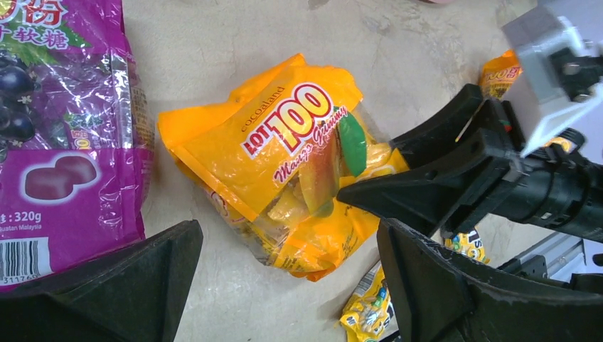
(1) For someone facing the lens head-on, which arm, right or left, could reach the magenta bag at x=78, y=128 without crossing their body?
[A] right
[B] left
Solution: [A] right
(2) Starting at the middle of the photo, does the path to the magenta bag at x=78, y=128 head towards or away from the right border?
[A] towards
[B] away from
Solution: [B] away from
